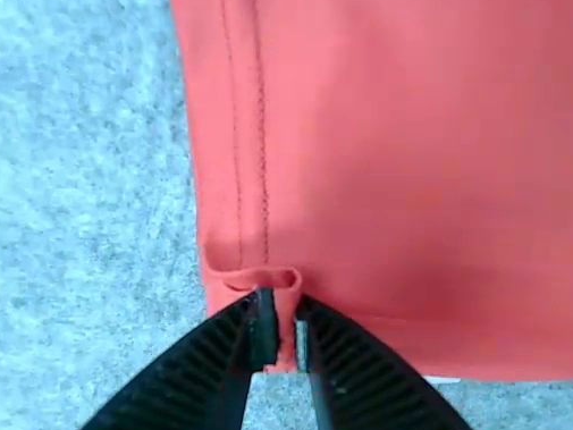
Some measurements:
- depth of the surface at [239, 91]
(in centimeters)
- The surface at [239, 91] is at a depth of 13.1 centimeters.
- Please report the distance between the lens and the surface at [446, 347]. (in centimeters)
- The distance from the camera to the surface at [446, 347] is 15.0 centimeters.
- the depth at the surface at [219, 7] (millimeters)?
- The surface at [219, 7] is at a depth of 124 millimeters.
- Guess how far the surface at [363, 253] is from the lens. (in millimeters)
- The surface at [363, 253] has a depth from the camera of 146 millimeters.
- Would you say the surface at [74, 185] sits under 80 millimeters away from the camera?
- No.
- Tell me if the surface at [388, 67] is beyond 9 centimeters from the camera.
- Yes.
